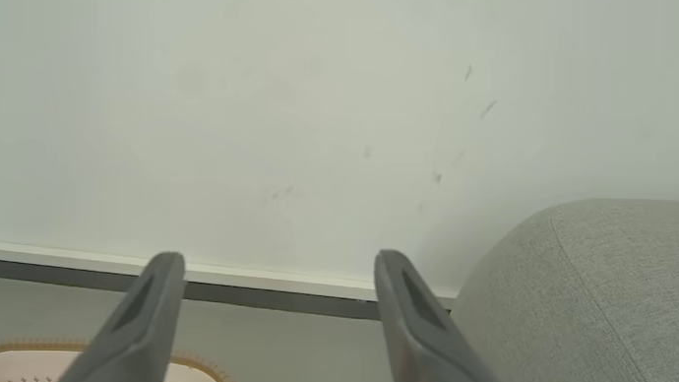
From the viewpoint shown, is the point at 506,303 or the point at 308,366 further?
the point at 308,366

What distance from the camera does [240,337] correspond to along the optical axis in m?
0.629

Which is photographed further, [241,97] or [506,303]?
[241,97]

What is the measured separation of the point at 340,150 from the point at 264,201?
0.382 feet

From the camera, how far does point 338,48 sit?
513 millimetres

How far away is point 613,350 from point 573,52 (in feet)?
1.072

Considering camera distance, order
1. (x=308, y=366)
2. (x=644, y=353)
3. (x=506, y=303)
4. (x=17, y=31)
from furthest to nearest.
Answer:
1. (x=308, y=366)
2. (x=17, y=31)
3. (x=506, y=303)
4. (x=644, y=353)

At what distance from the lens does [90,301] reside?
64.6 cm

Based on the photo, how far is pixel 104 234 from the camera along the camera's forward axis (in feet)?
2.056

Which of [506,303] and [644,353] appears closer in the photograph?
[644,353]

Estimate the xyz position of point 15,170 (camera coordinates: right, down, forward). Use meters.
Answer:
(-0.410, -0.028, 0.581)

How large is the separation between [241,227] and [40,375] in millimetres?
284

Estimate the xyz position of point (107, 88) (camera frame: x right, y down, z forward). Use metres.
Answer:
(-0.257, -0.115, 0.531)

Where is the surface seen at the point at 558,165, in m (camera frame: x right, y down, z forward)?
(0.247, -0.027, 0.575)

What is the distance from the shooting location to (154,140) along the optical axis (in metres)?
0.561

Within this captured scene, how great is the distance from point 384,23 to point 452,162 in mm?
173

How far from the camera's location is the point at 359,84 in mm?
531

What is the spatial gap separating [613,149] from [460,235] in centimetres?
19.0

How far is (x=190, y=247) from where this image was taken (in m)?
0.634

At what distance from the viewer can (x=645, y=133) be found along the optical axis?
1.829 feet

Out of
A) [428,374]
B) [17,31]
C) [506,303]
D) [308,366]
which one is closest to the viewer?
[428,374]

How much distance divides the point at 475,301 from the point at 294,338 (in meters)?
0.279

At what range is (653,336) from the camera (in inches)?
11.44
